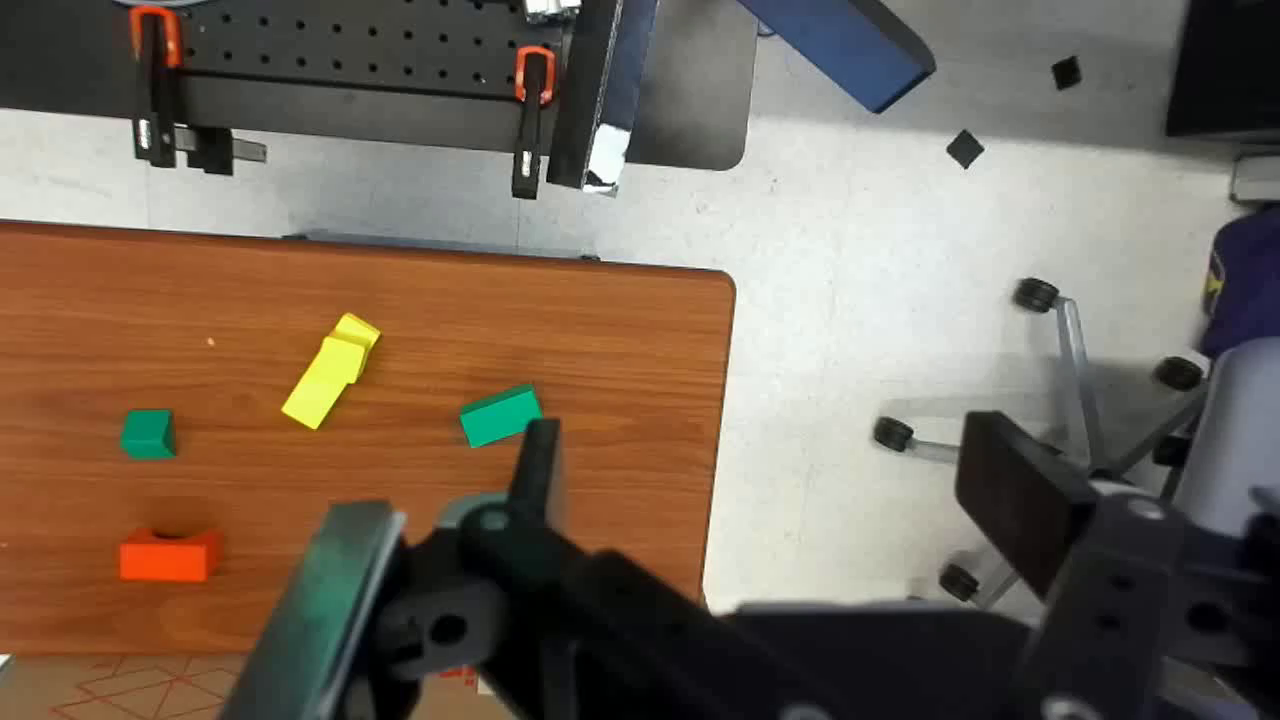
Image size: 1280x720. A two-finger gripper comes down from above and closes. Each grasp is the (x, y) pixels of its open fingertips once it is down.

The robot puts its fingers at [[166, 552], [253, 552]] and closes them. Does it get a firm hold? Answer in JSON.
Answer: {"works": false, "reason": "finger_hits_object"}

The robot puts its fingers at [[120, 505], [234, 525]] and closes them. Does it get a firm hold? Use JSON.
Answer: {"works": false, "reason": "slips"}

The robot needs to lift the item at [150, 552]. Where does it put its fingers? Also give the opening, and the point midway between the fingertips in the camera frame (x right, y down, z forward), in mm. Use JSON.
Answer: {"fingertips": [[116, 535], [236, 563]], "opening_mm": 90, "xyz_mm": [-366, 148, 580]}

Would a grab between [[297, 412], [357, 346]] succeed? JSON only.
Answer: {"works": false, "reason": "too_narrow"}

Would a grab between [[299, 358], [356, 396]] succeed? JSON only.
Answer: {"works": true}

